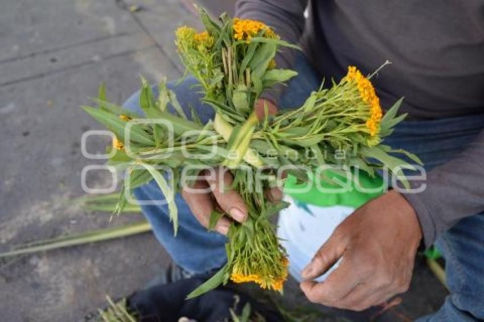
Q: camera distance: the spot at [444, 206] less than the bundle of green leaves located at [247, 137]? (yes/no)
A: No
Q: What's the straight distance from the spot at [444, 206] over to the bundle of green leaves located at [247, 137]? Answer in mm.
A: 258 mm
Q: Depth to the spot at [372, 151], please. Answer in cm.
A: 75.7 cm
